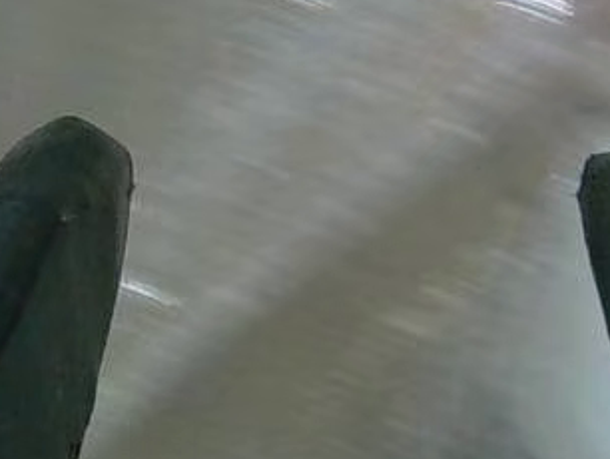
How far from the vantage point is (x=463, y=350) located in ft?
0.944

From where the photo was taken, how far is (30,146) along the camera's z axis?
8.7 centimetres

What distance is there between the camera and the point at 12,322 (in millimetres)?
63

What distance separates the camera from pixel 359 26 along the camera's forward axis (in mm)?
182

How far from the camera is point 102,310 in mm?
88

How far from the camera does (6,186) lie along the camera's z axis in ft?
0.248

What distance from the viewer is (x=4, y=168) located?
8.1cm
